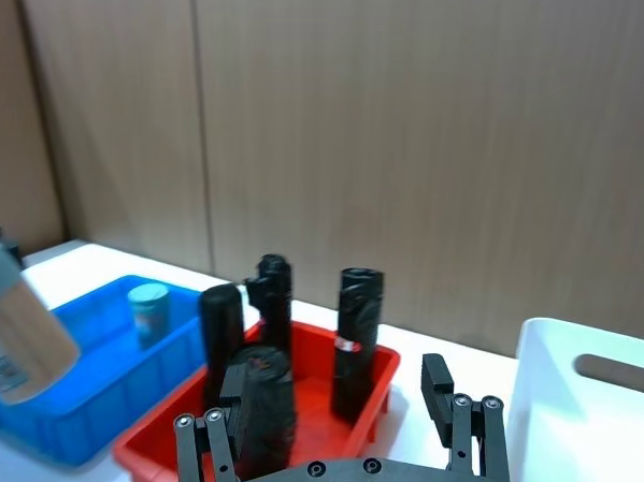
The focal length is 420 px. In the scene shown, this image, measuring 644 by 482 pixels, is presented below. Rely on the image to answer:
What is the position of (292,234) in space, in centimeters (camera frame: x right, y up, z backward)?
(-4.6, 1.0, -67.9)

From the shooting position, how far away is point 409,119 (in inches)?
21.35

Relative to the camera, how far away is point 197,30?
632mm

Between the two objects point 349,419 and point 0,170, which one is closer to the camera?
point 349,419

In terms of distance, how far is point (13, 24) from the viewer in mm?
758

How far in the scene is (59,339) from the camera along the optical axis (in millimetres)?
247

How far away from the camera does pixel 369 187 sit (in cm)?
59.6

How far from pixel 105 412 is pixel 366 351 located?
0.860ft

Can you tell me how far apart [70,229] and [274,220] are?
1.740ft

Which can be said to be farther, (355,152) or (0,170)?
(0,170)

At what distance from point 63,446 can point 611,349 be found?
1.782 ft

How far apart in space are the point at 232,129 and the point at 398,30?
29.0 cm

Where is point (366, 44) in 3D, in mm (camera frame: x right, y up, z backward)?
(56, 251, -535)

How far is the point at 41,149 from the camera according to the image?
33.18 inches

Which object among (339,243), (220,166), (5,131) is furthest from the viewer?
(5,131)

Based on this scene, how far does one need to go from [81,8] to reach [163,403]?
0.683 meters

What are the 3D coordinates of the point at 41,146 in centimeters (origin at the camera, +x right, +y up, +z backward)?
(-56.0, 18.9, -84.2)

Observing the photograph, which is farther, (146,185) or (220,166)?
(146,185)

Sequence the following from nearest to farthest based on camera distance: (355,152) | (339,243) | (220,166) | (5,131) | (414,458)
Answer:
(414,458) < (355,152) < (339,243) < (220,166) < (5,131)

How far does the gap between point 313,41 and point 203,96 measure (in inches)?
8.14

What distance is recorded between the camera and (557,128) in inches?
18.60

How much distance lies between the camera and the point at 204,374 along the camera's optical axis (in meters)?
0.421

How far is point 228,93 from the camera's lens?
25.51 inches
